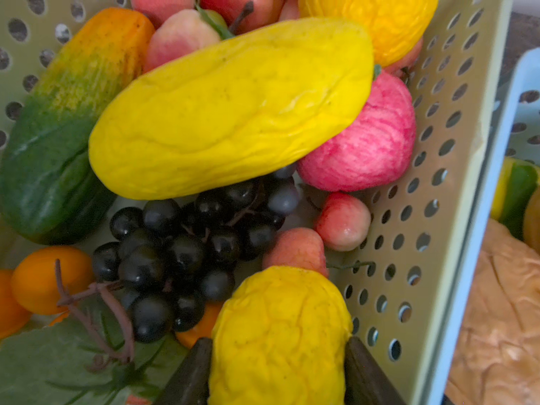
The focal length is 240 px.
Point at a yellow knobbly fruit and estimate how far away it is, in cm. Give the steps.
Location: (283, 326)
Edges: (213, 345), (344, 354)
Apparent span = sqrt((344 - 213)^2 + (354 - 345)^2) = 131 px
Real span ≈ 4.7 cm
Distance from the camera = focal length * real span / apparent span = 240 * 4.7 / 131 = 8.6 cm
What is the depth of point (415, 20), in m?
0.111
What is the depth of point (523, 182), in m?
0.126
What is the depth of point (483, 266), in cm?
10.5
